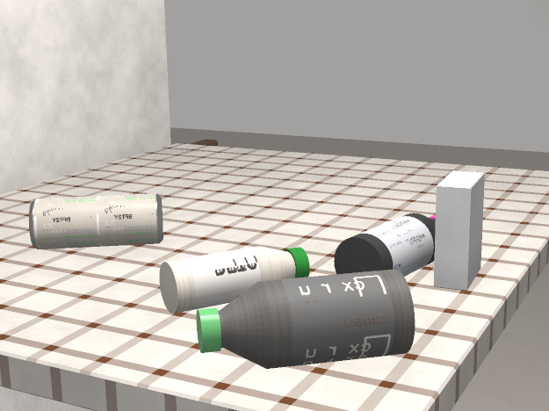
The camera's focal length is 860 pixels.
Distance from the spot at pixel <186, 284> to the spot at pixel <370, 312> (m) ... 0.172 metres
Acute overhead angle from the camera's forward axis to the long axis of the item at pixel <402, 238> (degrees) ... 39°
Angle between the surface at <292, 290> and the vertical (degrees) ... 67°
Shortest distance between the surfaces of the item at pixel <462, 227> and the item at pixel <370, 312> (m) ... 0.120 metres
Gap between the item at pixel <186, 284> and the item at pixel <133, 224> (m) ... 0.152 metres
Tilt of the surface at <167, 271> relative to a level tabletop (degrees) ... 89°
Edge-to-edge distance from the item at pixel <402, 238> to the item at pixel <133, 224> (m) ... 0.214 metres
